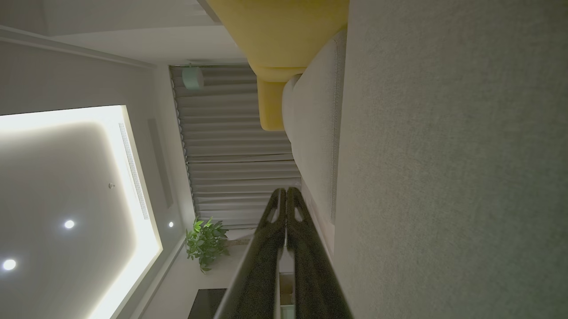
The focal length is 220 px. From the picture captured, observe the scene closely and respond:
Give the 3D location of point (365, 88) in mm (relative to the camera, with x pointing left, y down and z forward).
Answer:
(-98, -107, 262)

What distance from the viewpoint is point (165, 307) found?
272.6cm

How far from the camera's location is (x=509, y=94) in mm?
102

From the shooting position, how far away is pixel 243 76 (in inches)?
135.08

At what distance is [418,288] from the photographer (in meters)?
0.171

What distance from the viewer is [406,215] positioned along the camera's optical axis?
183 mm

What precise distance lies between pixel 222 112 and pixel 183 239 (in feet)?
8.239

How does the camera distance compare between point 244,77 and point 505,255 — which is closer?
point 505,255

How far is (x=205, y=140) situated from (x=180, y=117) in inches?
20.87

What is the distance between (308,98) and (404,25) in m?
0.601

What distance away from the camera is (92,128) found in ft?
7.241

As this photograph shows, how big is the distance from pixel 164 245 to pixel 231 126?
2.273 metres

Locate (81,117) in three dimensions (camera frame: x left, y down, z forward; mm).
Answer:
(1982, -590, 2069)

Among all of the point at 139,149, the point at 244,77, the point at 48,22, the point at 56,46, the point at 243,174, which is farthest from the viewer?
the point at 243,174

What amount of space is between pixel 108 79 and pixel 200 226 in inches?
92.27

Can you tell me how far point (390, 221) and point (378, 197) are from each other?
1.24 inches

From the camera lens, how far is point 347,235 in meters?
0.331

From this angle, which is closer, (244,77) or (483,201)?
(483,201)

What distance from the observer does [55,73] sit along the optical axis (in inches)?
70.77

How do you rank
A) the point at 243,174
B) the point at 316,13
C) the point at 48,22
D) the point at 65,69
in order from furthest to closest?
the point at 243,174 → the point at 65,69 → the point at 48,22 → the point at 316,13

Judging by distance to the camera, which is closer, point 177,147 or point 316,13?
point 316,13

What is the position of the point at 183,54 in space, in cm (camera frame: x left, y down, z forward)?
(119.6, -145.1, 254.7)

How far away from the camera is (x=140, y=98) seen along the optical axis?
9.957ft
